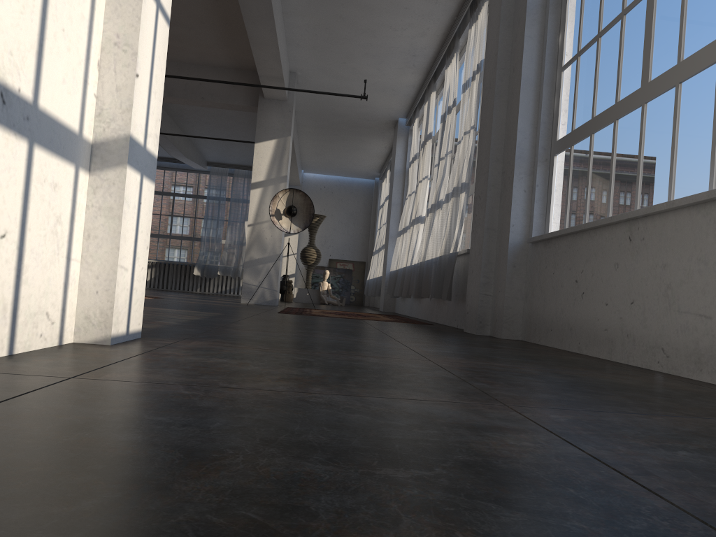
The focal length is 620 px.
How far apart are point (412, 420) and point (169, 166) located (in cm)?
1919

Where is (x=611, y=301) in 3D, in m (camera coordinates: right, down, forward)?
(1.37, 0.12, 3.73)

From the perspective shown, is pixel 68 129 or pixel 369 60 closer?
pixel 68 129

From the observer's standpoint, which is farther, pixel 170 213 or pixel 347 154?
pixel 170 213

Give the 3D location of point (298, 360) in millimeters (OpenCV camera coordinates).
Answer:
(-323, 294, 2320)

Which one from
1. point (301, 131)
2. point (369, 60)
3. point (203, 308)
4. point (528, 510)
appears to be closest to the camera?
point (528, 510)

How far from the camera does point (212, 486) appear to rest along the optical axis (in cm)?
79

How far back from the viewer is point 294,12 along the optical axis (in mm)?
8266

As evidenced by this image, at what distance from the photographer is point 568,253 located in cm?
444

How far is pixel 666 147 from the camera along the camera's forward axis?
347 cm

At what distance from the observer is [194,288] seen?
18593 millimetres

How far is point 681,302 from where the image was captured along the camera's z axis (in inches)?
119

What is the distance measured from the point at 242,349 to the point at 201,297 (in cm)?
1009

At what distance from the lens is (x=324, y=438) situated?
43.3 inches

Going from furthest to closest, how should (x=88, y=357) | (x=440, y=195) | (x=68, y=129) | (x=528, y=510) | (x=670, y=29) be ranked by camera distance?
(x=440, y=195), (x=670, y=29), (x=68, y=129), (x=88, y=357), (x=528, y=510)

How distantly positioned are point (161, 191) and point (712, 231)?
59.8 ft

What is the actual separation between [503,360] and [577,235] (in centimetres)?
161

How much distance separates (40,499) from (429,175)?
9.68 metres

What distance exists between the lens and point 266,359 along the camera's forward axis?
2.26 meters

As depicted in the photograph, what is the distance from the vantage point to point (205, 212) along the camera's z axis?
18853 millimetres

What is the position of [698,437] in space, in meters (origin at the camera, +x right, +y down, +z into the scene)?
(0.71, 0.35, 1.40)

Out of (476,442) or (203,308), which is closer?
(476,442)

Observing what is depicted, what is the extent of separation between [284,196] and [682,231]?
7.66m
